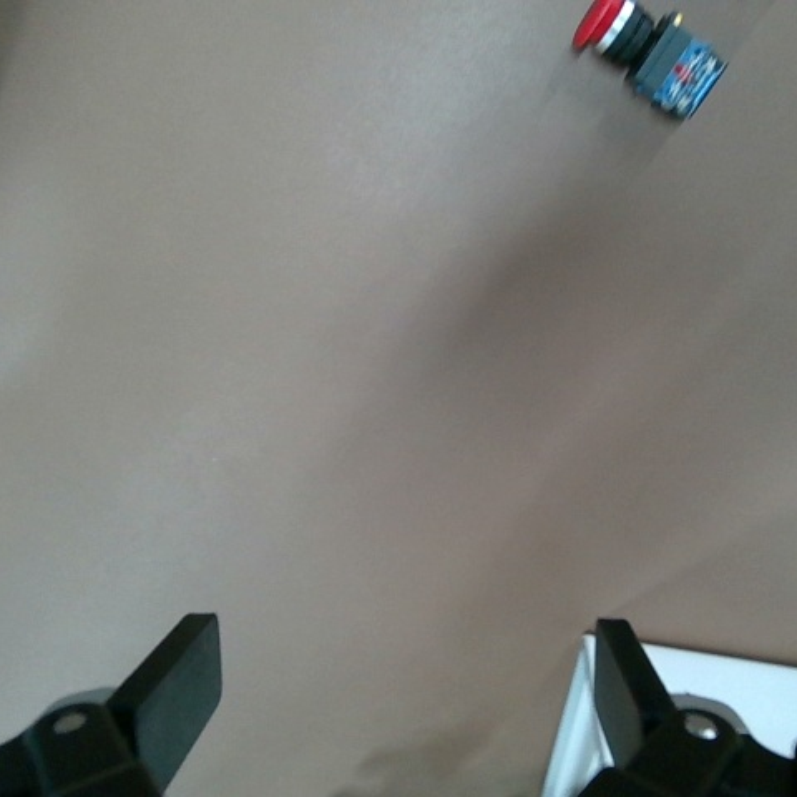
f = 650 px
How far do you have to raise or lower the gripper, in its own frame, to point straight at the red-capped button at (596,32)?

A correction of 9.2 in up.

What's the depth of the red-capped button at (596,32) in this frame?

Roughly 13.4 in.

I'm aiming for the red-capped button at (596,32): left or right from here?

I'm going with right.

